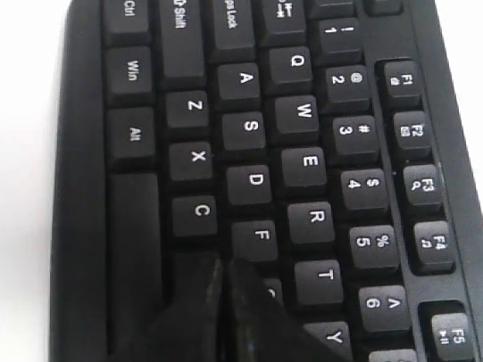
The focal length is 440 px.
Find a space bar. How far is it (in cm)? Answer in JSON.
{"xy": [135, 270], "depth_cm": 14.1}
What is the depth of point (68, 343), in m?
0.14
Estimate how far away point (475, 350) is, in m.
0.14
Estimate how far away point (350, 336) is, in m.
0.14
